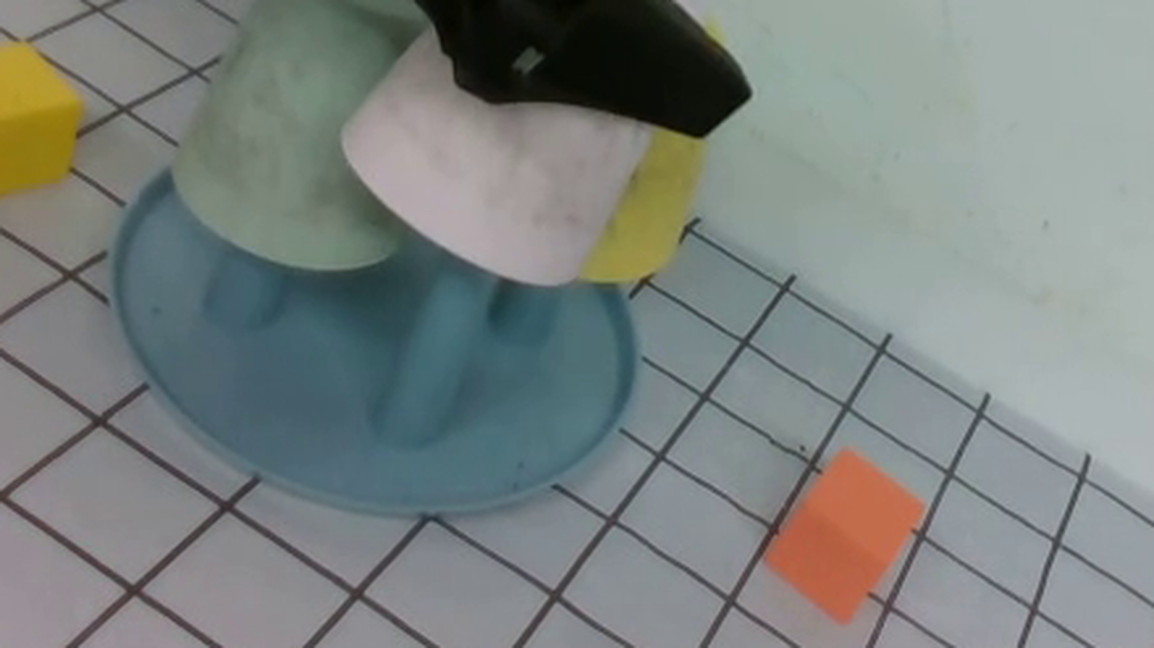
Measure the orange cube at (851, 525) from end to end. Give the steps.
True size ≈ 4.2 cm
Edge pixels: (802, 592), (887, 478)
Size in the image = √((887 − 802)² + (592 − 478)²) = 142 px
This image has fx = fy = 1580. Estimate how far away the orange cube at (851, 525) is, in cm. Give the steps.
Depth = focal length × true size ÷ size in the image = 1580 × 4.2 ÷ 142 = 46.7 cm
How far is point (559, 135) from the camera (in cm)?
36.5
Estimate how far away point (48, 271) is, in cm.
45.8
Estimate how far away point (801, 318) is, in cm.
57.0
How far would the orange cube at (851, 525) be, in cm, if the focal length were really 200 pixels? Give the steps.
Depth = focal length × true size ÷ size in the image = 200 × 4.2 ÷ 142 = 5.9 cm
